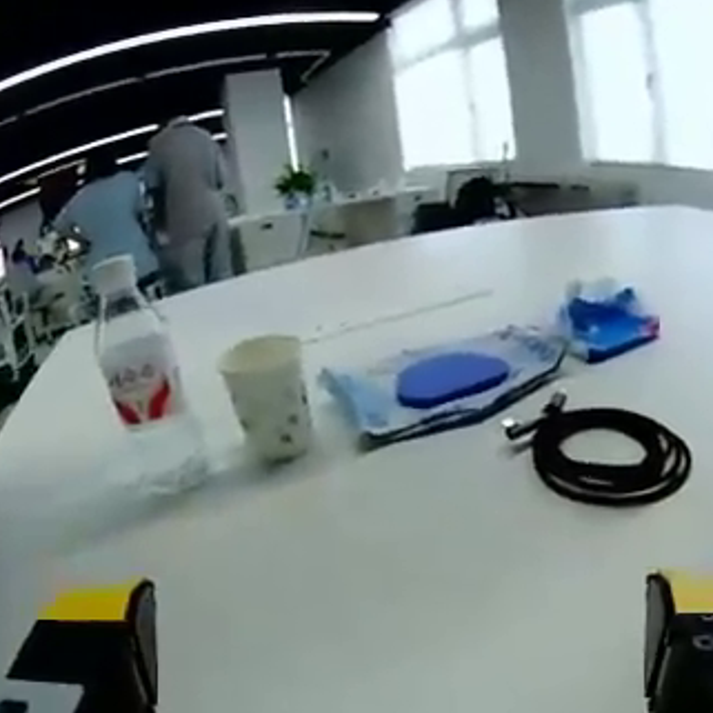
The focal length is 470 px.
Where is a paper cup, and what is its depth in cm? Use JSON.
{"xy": [272, 396], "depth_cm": 32.2}
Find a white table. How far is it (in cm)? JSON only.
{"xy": [387, 594], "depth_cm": 22.8}
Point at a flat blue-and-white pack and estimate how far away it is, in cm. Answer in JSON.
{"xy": [443, 380], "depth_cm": 41.2}
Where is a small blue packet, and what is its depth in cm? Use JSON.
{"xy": [607, 318], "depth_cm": 48.2}
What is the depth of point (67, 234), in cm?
213.2
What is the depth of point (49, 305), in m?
3.940
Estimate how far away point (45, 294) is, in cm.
387.0
